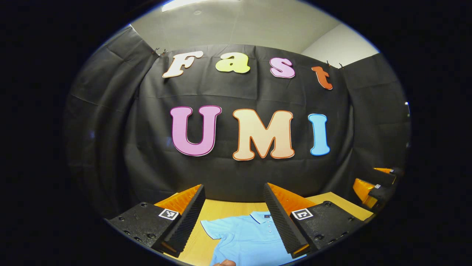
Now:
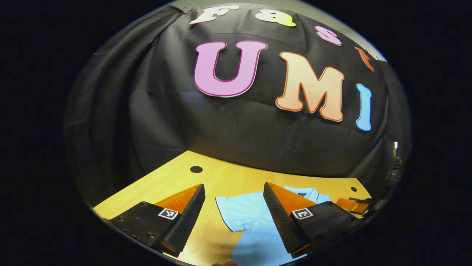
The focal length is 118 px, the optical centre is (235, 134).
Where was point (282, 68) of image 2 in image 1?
[235, 126]
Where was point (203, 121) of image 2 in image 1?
[185, 172]
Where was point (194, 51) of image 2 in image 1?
[169, 114]
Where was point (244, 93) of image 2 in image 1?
[209, 153]
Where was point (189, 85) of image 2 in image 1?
[170, 146]
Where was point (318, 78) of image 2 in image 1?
[266, 127]
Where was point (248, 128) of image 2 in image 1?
[217, 175]
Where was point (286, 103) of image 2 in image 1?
[240, 156]
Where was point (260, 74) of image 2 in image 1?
[219, 135]
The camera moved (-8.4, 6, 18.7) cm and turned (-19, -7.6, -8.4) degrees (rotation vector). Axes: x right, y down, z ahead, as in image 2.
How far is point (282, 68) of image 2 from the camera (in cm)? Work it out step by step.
In image 1: (235, 126)
Lens distortion: too large to triangulate
Depth by eye ≈ 36.3 cm
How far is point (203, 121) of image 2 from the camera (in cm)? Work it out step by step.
In image 1: (185, 172)
Lens distortion: too large to triangulate
Depth by eye ≈ 47.4 cm
